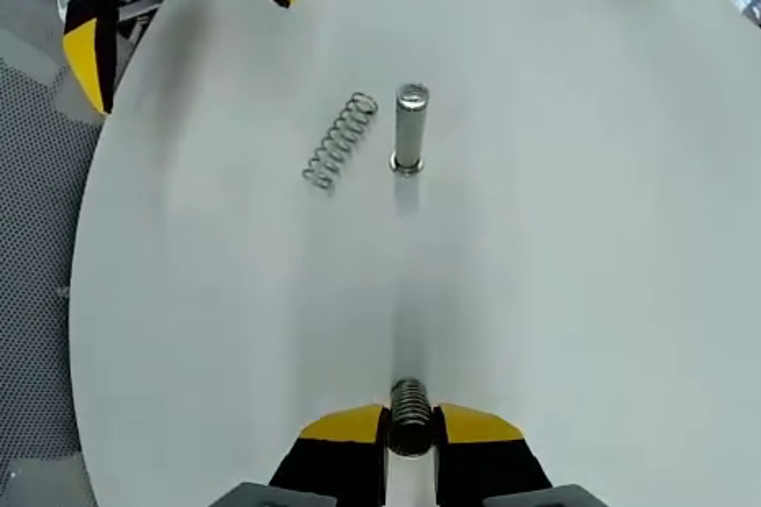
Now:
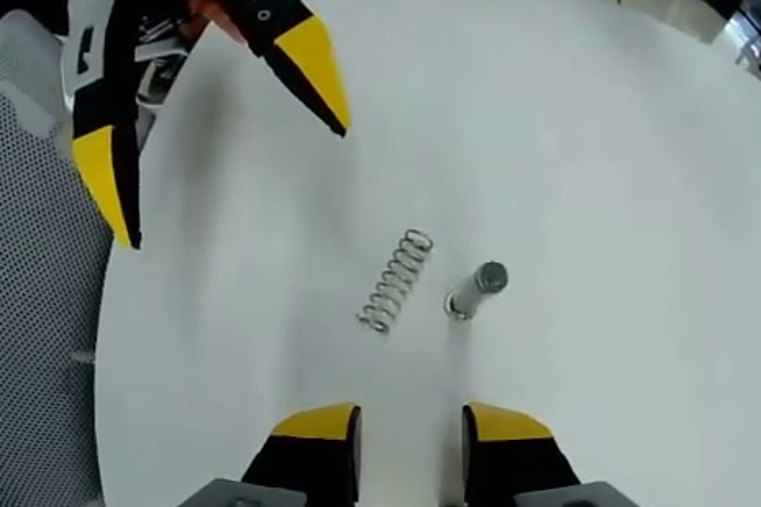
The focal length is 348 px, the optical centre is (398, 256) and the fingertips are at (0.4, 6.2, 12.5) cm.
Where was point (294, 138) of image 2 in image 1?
[259, 38]
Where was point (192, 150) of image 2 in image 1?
[170, 62]
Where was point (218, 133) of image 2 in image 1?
[194, 47]
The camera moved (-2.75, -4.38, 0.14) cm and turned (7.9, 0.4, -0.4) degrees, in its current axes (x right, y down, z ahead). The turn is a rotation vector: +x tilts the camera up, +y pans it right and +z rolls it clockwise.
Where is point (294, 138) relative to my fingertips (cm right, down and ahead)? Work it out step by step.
In image 1: (259, 38)
Lens distortion: too large to triangulate
Depth ≈ 20.2 cm
Right of the camera ≈ -6.5 cm
Down from the camera ≈ -7.4 cm
Offset = (right, down, depth) − fingertips = (-6.5, -7.4, 20.2) − (0.4, 6.2, 12.5) = (-6.9, -13.6, 7.7) cm
Would the fingertips close on that exact spot? no
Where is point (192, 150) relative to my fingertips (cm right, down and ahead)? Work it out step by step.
In image 1: (170, 62)
Lens distortion: too large to triangulate
Depth ≈ 20.0 cm
Right of the camera ≈ -14.1 cm
Down from the camera ≈ -7.3 cm
Offset = (right, down, depth) − fingertips = (-14.1, -7.3, 20.0) − (0.4, 6.2, 12.5) = (-14.5, -13.5, 7.5) cm
Would the fingertips close on that exact spot? no
